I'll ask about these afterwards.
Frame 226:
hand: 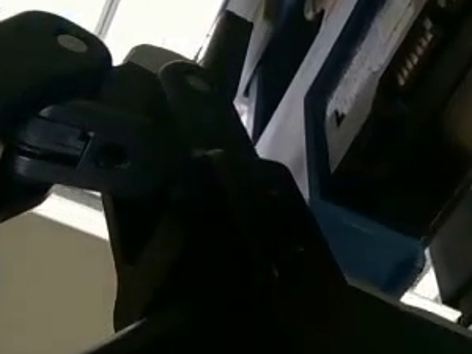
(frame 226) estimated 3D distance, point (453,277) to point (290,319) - 67 millimetres
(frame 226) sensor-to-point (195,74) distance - 117 millimetres
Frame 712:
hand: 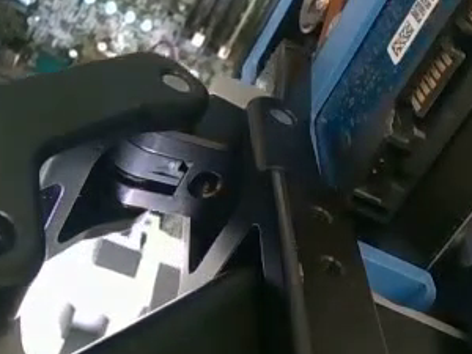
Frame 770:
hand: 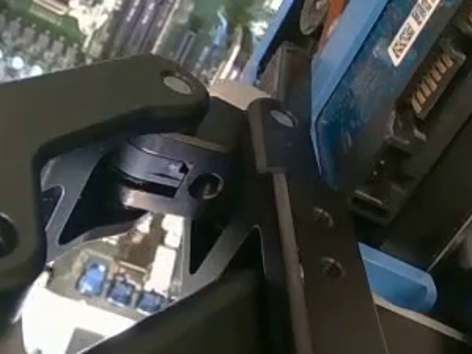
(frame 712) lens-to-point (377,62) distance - 116 millimetres
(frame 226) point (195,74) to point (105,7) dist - 139 millimetres
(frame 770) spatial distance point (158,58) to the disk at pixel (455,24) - 51 millimetres
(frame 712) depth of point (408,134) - 103 millimetres
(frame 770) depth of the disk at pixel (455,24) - 96 millimetres
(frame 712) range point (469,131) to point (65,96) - 63 millimetres
